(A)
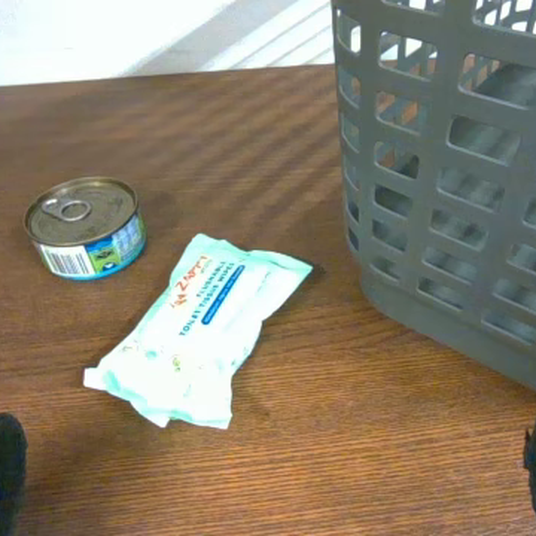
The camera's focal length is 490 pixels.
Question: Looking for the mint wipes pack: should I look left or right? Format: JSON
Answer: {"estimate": "left"}

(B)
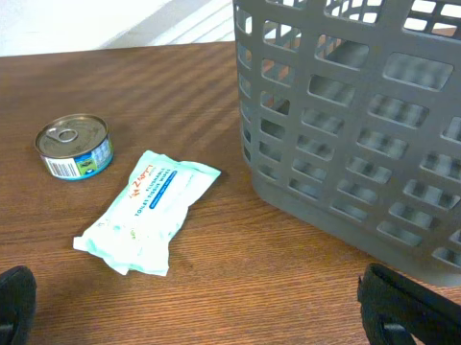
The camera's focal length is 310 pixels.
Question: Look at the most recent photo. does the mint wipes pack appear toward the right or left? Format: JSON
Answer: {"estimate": "left"}

